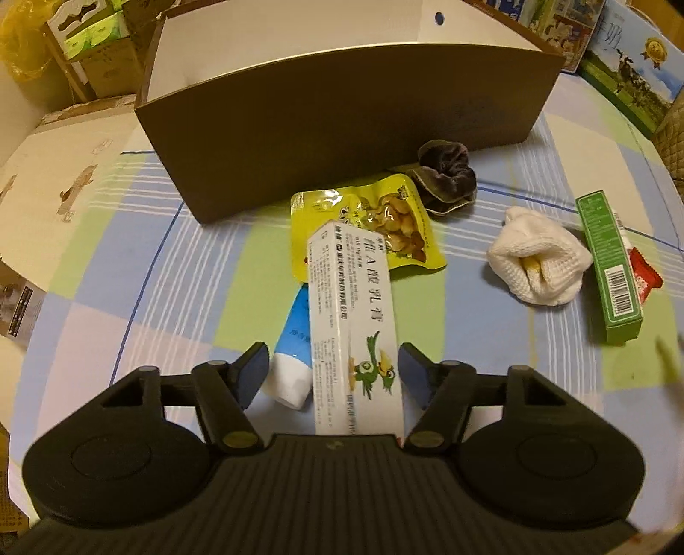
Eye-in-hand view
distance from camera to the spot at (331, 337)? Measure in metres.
Roughly 0.138m.
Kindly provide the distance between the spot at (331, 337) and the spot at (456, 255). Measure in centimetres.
Roughly 13.2cm.
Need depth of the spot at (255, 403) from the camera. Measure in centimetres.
That's 17.7cm.
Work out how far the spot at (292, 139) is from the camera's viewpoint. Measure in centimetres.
19.5cm or so.
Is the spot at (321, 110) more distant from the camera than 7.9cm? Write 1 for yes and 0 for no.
1
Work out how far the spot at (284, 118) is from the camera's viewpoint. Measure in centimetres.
Somewhere near 17.6cm.
